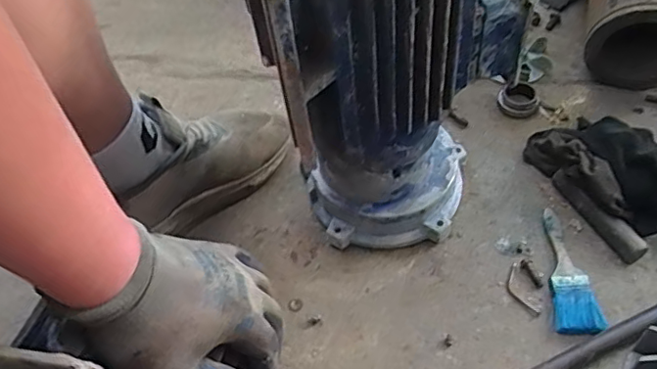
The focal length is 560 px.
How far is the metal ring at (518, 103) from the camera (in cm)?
78.8
